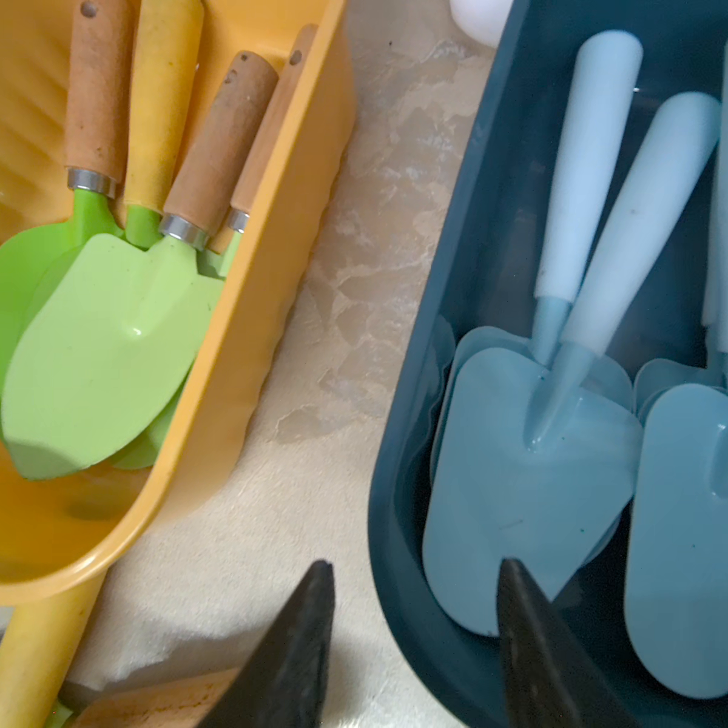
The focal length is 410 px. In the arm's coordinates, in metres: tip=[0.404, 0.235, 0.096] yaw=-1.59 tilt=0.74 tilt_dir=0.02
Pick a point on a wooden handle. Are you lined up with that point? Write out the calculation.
Wooden handle: at (107, 87)
Spot straight below the gripper: (420, 566)
Gap right in the picture ≈ -0.145 m
Gap up in the picture ≈ 0.184 m
Picture right, in the arm's axes = (cos(yaw), sin(yaw)) = (cos(-1.59), sin(-1.59)) = (-0.019, -1.000)
Picture up, in the arm's axes = (-sin(yaw), cos(yaw)) = (1.000, -0.019)
Move = gap right × picture right + gap up × picture up = -0.145 × (-0.019, -1.000) + 0.184 × (1.000, -0.019) = (0.187, 0.142) m
New position = tip + move = (0.404, 0.235) + (0.187, 0.142) = (0.591, 0.377) m
Length of the move = √(0.187² + 0.142²) = 0.235 m
Lined up (within 0.02 m)? 0.235 ≥ 0.02, so no
